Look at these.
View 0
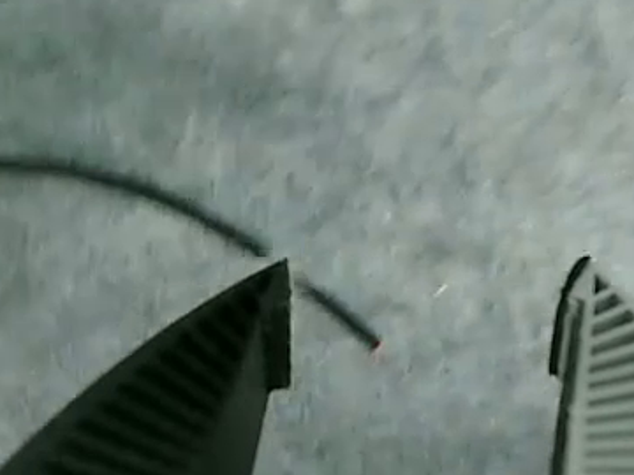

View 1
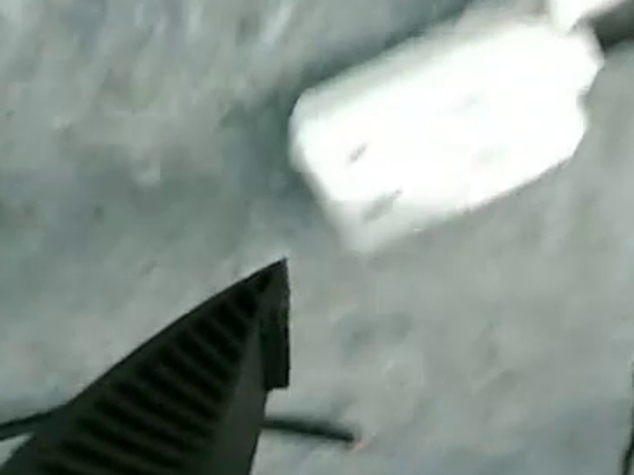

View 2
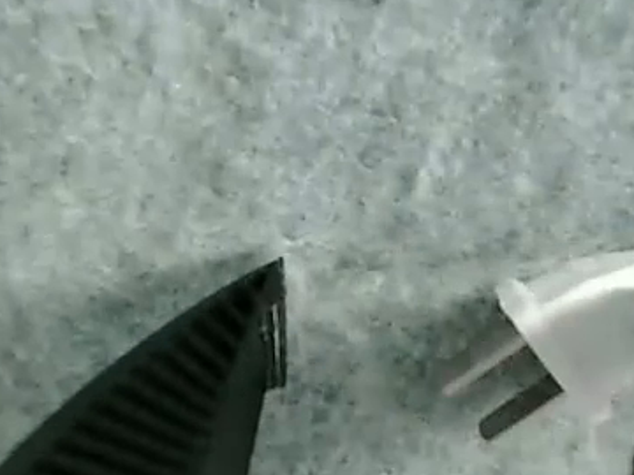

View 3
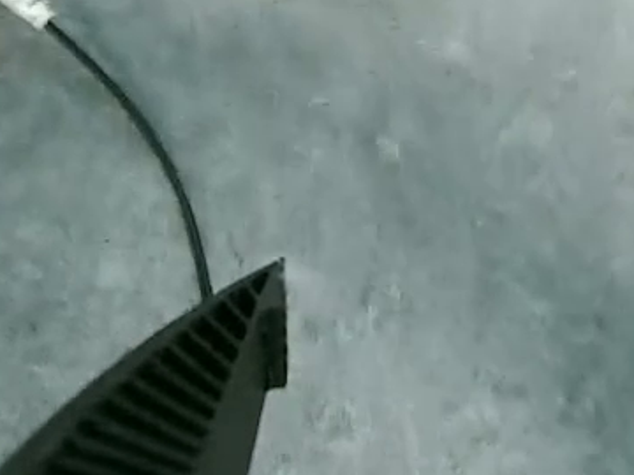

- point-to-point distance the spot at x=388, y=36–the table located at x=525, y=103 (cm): 4.9
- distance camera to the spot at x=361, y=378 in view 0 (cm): 20.5
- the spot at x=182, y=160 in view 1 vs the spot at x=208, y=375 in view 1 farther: spot at x=182, y=160 in view 1
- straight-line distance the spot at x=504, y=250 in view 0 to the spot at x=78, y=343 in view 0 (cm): 11.5
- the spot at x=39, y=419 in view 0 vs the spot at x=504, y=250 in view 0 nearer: spot at x=504, y=250 in view 0
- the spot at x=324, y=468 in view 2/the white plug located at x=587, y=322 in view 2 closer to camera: white plug located at x=587, y=322 in view 2
